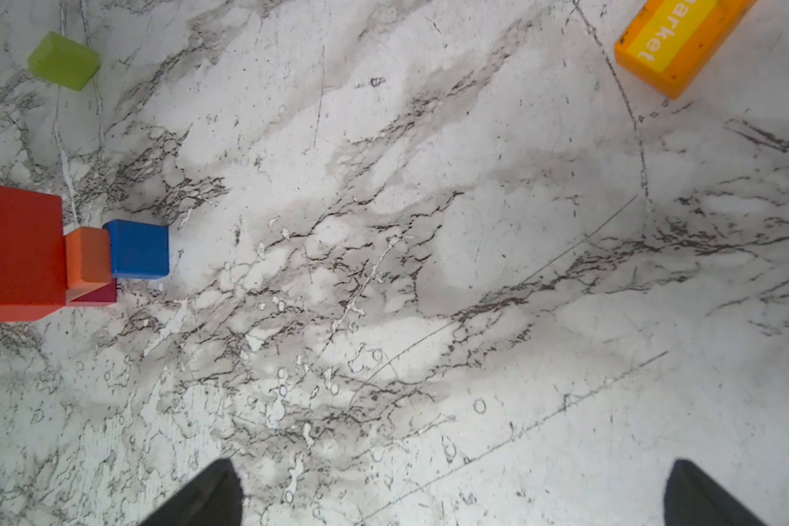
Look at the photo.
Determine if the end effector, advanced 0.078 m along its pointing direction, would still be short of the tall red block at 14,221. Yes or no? yes
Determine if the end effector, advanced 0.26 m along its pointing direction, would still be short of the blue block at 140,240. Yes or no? no
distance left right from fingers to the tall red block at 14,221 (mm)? 223 mm to the left
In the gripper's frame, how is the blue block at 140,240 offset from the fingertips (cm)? 18.4 cm to the left; 3.2 cm down; 17.2 cm forward
